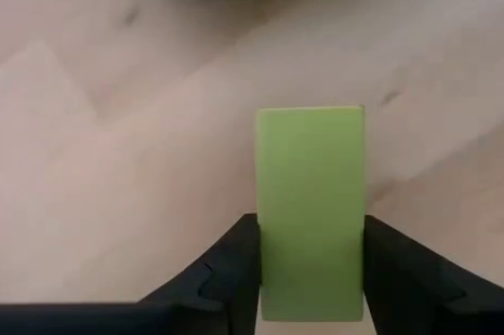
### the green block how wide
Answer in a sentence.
To grasp the green block, the gripper must open about 0.028 m.

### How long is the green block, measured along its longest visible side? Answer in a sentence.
The length of the green block is about 0.058 m.

